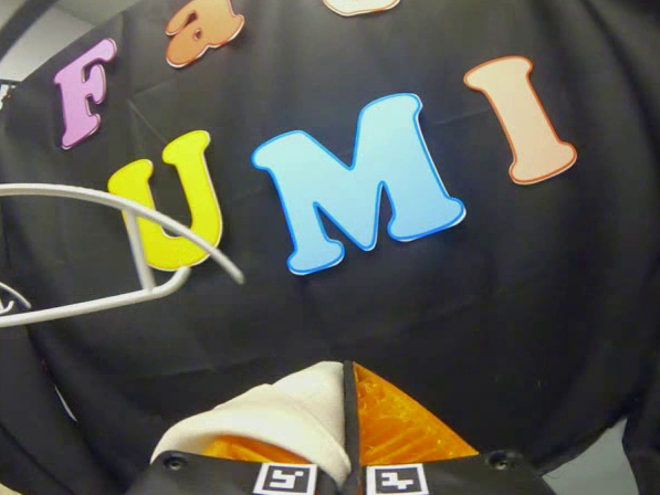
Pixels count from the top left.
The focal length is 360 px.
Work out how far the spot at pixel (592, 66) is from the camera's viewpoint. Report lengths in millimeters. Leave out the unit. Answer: 550
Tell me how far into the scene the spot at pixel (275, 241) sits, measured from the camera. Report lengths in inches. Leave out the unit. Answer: 27.9
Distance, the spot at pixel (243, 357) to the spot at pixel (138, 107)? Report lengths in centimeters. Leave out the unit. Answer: 73.0
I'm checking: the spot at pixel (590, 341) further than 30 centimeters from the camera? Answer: Yes.
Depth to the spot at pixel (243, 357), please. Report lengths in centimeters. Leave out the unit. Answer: 74.8
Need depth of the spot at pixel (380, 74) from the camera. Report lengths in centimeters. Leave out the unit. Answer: 63.5
